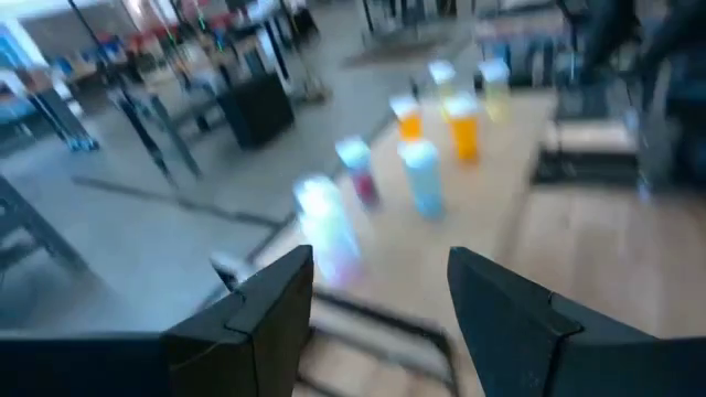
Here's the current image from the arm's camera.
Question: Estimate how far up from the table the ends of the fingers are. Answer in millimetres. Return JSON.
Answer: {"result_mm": 122}

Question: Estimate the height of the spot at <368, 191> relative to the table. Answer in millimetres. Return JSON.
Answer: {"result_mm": 20}

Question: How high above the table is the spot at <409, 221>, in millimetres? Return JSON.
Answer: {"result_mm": 0}

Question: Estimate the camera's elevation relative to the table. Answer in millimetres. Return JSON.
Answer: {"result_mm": 197}

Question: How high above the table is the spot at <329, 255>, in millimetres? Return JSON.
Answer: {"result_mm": 28}

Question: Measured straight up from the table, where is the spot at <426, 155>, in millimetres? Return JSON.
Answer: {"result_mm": 59}

